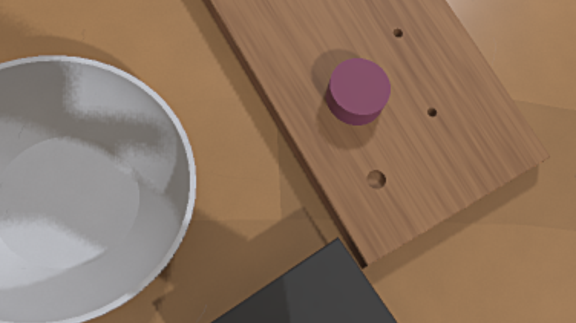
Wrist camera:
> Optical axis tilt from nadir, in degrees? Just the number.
19
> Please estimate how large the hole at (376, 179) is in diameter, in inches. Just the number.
0.3
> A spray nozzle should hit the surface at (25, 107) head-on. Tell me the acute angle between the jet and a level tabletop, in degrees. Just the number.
52
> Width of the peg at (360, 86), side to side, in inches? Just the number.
1.0
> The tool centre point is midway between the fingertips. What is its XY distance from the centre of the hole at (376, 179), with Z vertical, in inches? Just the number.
3.5
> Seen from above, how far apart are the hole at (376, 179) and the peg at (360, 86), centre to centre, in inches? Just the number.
1.5
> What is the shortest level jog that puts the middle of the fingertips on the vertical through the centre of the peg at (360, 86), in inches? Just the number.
4.8
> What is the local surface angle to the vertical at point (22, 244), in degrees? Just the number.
90
